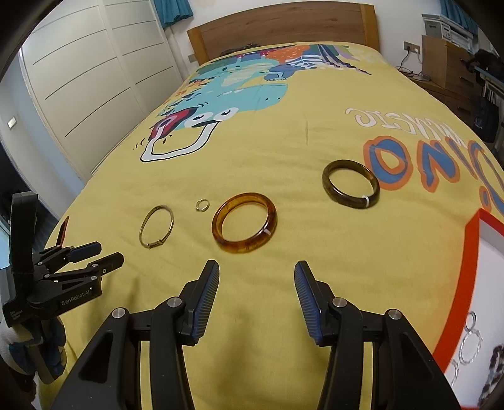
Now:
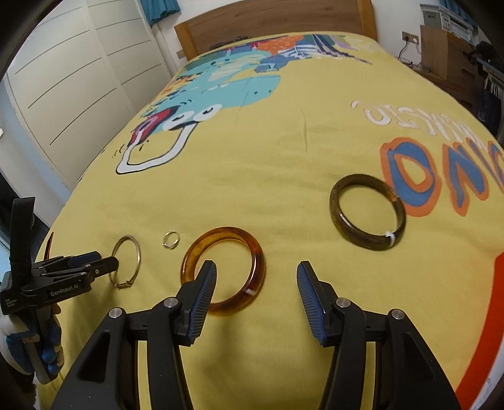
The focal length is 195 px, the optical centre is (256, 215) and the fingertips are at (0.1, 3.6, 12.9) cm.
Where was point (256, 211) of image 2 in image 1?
[270, 183]
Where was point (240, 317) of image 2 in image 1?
[258, 252]
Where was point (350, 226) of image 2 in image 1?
[337, 192]
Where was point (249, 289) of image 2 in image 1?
[266, 229]
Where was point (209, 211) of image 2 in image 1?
[232, 183]
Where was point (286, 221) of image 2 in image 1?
[291, 189]
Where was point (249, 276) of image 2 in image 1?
[266, 222]
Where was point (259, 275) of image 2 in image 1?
[273, 221]
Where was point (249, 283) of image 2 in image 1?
[265, 227]
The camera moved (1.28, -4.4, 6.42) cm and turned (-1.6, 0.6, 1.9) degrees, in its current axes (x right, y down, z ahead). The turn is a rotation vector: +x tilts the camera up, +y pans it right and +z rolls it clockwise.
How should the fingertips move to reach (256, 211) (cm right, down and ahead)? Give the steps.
Match in image 1: (270, 183)
Lens distortion: small
Without the rotation = (270, 183) rotated by (1.6, -0.6, -1.9) degrees = (267, 177)
Shift in y = 177 − 211 = -34 px
Pixels from centre = 177 − 215 = -38 px
Depth = (focal length × move down − pixels from centre × move ahead) ÷ shift = (195 × (-4.4) − (-38) × 6.42) ÷ (-34) = (-858 − (-243.96)) ÷ (-34) = -614.04 ÷ (-34) = 18.1 cm
Right of the camera = (x − centre x) × depth ÷ focal length = (256 − 256) × 18.1 ÷ 195 = 0.0 cm
Down from the camera = (y − centre y) × depth ÷ focal length = (211 − 215) × 18.1 ÷ 195 = -0.4 cm
Offset = (right, down, depth) − fingertips = (0.0, -0.4, 18.1) − (0.1, 3.6, 12.9) = (-0.1, -4.0, 5.2) cm
Between the fingers? no
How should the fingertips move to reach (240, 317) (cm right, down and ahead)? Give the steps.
Match in image 1: (258, 252)
Lens distortion: too large to triangulate
Depth ≈ 13.1 cm
Right of the camera ≈ -1.2 cm
Down from the camera ≈ 7.6 cm
Offset = (right, down, depth) − fingertips = (-1.2, 7.6, 13.1) − (0.1, 3.6, 12.9) = (-1.3, 4.0, 0.2) cm
Between the fingers? no
